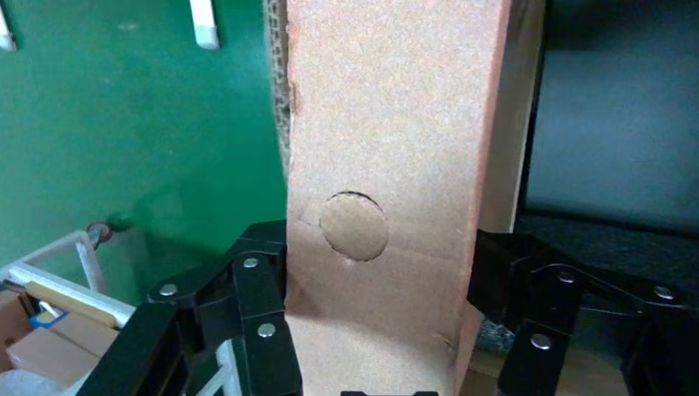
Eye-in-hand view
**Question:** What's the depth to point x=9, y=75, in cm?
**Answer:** About 167.5 cm

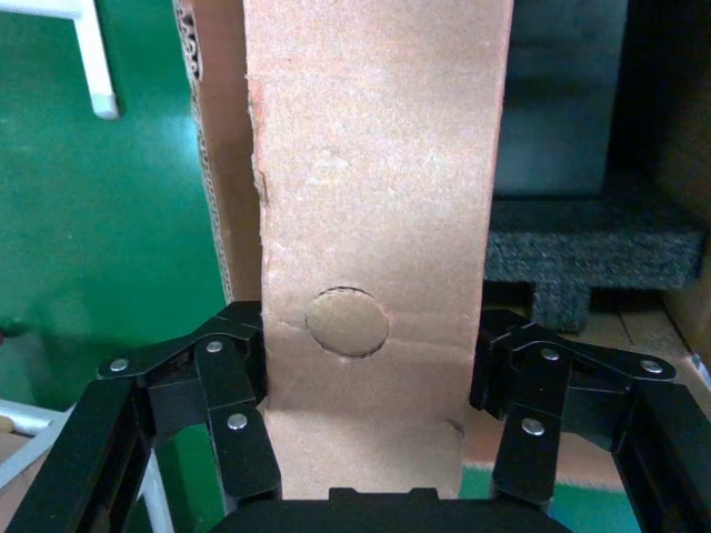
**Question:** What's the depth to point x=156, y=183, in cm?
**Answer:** About 127.1 cm

